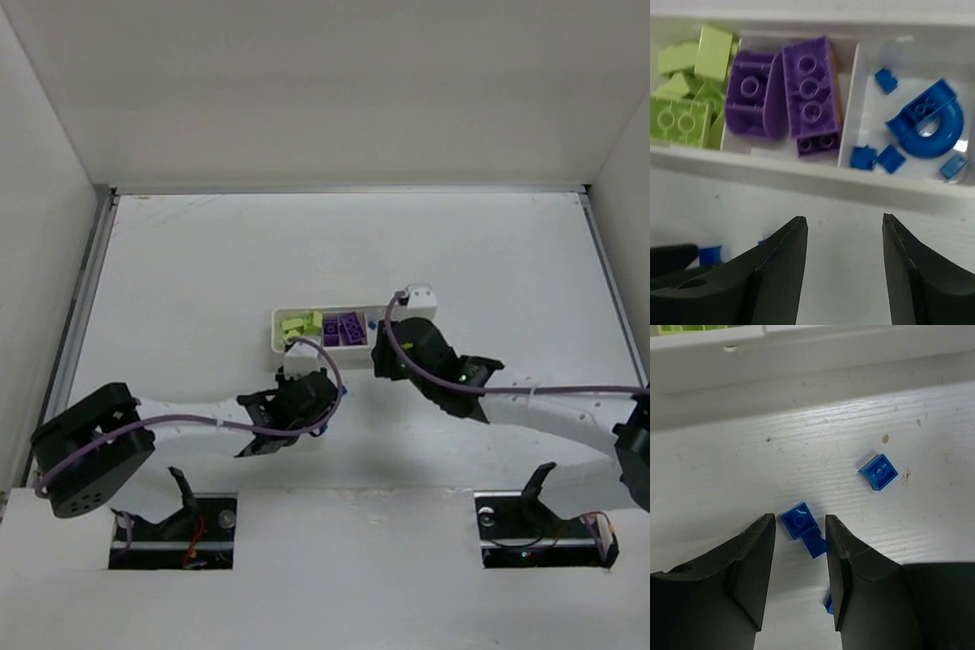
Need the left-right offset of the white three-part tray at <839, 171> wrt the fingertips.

3mm to the left

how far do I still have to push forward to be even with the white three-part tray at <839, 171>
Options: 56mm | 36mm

36mm

